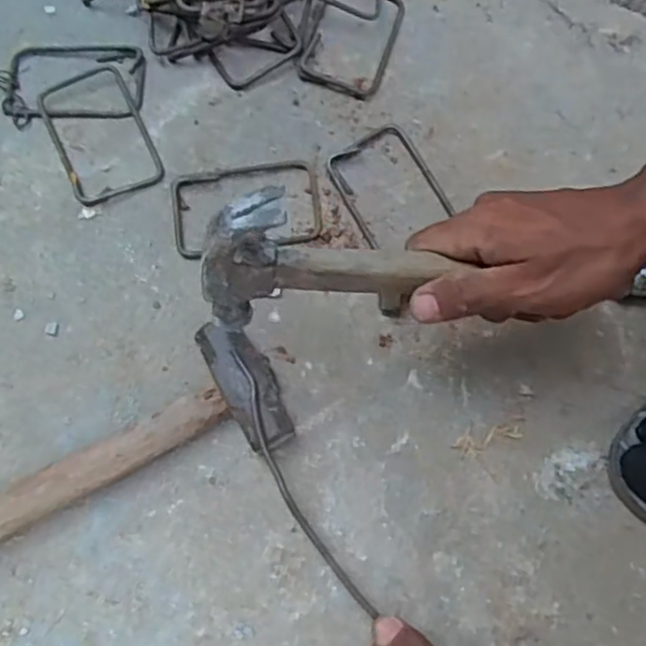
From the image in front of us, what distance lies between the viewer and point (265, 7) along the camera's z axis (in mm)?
536

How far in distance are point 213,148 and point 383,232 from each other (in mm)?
154

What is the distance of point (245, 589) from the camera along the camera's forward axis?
0.45 meters

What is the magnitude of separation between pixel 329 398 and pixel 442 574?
14.1 cm

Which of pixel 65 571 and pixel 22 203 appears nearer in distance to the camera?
pixel 65 571

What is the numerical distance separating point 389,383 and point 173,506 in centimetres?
17.4

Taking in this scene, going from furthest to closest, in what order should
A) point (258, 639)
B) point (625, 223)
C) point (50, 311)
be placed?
point (50, 311) > point (258, 639) > point (625, 223)

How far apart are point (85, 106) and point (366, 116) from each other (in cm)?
23.1

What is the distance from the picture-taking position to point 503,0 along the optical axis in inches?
23.66

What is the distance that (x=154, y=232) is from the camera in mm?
525

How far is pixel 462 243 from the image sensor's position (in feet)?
1.23

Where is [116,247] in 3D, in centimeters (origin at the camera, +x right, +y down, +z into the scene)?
(-16.0, -5.8, 52.4)

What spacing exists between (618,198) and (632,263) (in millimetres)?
37

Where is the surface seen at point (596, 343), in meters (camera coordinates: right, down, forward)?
(0.202, 0.015, 0.499)

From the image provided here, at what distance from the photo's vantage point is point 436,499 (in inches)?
18.29

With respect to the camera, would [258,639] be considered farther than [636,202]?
Yes

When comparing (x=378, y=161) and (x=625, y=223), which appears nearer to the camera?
(x=625, y=223)

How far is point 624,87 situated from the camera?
0.57m

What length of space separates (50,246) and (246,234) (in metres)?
0.25

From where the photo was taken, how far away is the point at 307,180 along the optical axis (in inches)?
21.70

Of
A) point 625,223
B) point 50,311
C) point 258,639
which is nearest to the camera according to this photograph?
point 625,223

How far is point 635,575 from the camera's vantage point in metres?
0.45

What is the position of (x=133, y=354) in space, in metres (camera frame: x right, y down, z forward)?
(-0.141, 0.023, 0.503)
